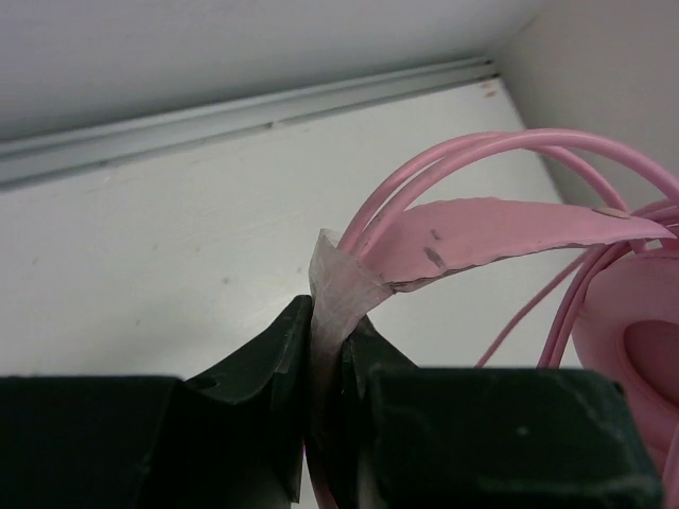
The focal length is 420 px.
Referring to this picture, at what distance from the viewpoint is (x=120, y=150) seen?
18.47 inches

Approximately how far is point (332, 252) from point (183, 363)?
1.191 feet

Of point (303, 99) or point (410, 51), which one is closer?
point (303, 99)

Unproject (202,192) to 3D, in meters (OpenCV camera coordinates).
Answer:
(-0.163, -0.079, 0.481)

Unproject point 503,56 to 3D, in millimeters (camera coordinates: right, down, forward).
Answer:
(327, -413, 833)

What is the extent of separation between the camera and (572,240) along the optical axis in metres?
0.115

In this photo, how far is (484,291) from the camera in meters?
0.634

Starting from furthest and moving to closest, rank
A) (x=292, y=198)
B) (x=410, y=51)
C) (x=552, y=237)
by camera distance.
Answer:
(x=410, y=51) > (x=292, y=198) > (x=552, y=237)

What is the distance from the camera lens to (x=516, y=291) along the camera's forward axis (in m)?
0.665

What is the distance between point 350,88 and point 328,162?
0.526 feet

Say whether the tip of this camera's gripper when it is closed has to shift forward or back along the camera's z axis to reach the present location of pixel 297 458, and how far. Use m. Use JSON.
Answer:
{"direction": "back", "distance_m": 0.044}

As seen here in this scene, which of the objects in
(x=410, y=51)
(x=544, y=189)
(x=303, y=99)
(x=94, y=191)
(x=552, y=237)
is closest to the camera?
(x=552, y=237)

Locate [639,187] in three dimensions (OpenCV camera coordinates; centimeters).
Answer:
(51.0, -12.6, 70.4)

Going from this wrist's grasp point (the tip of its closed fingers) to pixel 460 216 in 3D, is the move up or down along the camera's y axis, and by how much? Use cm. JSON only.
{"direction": "up", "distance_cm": 2.9}

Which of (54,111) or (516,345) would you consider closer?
(54,111)

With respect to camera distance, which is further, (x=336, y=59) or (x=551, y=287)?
(x=551, y=287)

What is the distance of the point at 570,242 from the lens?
0.376ft

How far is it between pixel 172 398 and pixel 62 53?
0.465m

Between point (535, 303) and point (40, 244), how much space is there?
2.170ft

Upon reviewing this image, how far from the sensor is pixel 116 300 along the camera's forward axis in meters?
0.415

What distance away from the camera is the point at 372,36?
23.11 inches

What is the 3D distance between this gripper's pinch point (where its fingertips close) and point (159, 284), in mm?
343

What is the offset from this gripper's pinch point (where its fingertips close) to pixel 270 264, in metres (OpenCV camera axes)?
(-0.080, -0.011, 0.345)

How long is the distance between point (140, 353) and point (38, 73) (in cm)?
28.4

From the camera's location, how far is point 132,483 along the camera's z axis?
3.1 cm

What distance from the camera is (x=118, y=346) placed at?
0.406m

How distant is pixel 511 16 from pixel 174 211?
26.25 inches
